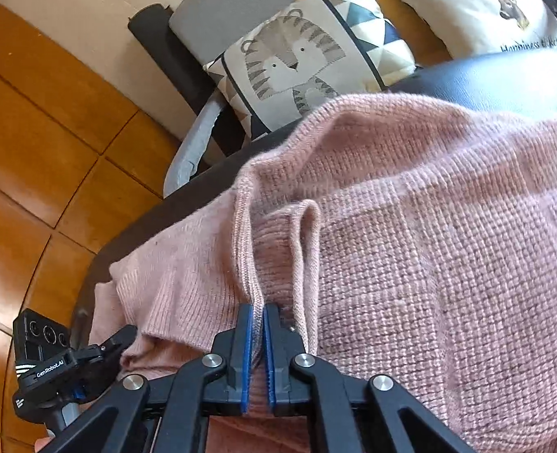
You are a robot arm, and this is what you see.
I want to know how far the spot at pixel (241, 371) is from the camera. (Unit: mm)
Approx. 71 mm
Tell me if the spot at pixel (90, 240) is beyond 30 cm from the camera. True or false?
True
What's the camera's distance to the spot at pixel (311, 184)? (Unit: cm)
Approx. 13.6 cm
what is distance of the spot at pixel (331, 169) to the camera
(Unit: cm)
Approx. 13.2 cm
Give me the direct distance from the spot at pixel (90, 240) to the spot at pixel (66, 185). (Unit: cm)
Approx. 24.2 cm
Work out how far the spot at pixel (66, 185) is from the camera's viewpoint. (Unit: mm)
Approx. 698 mm
